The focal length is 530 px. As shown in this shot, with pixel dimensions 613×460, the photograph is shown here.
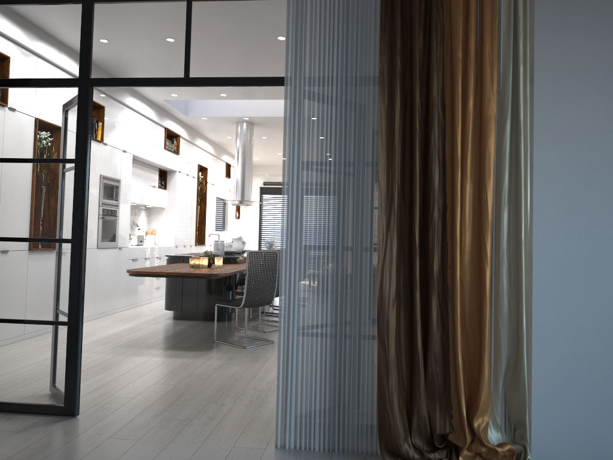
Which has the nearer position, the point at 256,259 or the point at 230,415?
the point at 230,415

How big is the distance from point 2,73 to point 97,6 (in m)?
0.77

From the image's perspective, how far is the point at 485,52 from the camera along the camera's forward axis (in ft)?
9.37

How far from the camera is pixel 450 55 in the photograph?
2908mm

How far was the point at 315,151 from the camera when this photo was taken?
9.78 ft

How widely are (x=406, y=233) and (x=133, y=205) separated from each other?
7601 mm

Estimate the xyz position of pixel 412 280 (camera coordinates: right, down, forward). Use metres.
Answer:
(0.55, 0.33, 2.78)

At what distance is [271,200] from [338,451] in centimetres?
1368

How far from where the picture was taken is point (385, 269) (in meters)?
2.75

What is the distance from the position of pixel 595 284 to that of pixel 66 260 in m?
3.13

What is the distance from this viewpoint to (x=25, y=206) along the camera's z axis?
3.43 metres

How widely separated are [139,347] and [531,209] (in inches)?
162

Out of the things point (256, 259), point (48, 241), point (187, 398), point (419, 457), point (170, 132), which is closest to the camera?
point (419, 457)

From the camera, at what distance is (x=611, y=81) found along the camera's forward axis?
2875mm

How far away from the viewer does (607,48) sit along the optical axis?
114 inches

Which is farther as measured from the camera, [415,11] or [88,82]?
[88,82]

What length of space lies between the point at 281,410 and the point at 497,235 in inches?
59.7

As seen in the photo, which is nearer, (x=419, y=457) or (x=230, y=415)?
(x=419, y=457)

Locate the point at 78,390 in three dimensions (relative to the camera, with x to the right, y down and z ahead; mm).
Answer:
(-1429, 1092, 3330)

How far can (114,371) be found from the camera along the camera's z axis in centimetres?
445

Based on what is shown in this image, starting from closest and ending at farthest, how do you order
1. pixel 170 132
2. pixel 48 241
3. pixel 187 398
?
pixel 48 241, pixel 187 398, pixel 170 132

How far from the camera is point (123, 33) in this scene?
342cm

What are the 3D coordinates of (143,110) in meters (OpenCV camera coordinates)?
(-2.59, -1.68, 8.44)
